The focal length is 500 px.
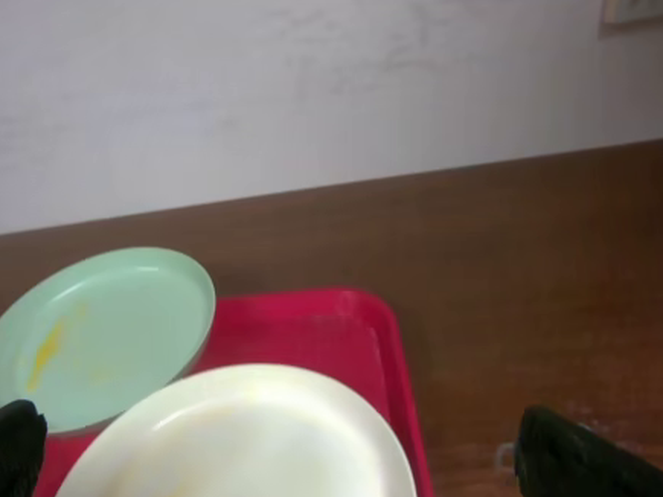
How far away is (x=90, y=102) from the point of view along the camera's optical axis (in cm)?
55.5

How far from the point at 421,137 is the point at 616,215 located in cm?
22.2

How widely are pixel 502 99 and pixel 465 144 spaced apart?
62 millimetres

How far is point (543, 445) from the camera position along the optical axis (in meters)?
0.09

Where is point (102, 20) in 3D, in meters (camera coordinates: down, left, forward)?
(-0.250, 0.250, 0.514)

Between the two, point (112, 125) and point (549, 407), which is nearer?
point (549, 407)

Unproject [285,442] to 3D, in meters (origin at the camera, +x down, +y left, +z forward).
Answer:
(0.113, 0.027, 0.286)

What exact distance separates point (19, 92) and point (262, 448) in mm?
514

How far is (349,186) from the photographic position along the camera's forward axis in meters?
0.61

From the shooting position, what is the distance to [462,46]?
559mm

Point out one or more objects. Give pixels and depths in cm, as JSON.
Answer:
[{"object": "tray", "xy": [326, 333], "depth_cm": 37.8}, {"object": "back plate", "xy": [99, 333], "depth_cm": 38.5}, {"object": "white plate", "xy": [252, 447], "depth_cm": 28.7}]

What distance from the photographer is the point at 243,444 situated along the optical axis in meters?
0.29

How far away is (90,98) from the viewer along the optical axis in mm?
552

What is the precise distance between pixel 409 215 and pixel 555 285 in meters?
0.17

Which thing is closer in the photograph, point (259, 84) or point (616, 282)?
point (616, 282)

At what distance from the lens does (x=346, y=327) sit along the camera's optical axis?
382 millimetres

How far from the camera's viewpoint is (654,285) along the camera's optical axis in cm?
38.9

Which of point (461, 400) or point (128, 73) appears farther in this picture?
point (128, 73)
